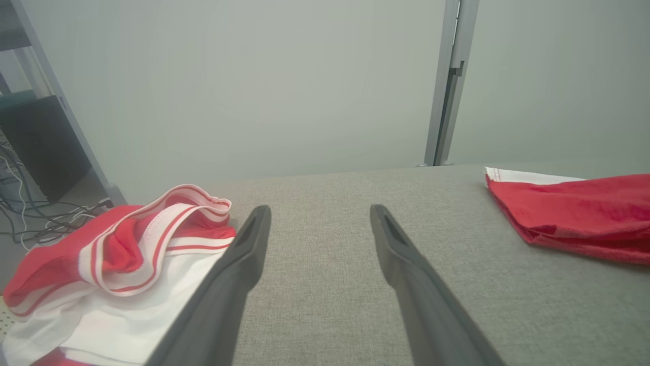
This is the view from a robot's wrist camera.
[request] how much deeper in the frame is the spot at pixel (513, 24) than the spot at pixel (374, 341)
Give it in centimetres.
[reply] 36
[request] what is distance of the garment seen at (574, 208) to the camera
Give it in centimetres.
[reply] 24
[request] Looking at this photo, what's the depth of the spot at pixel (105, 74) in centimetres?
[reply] 57
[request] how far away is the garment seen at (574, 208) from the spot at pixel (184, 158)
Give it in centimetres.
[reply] 78
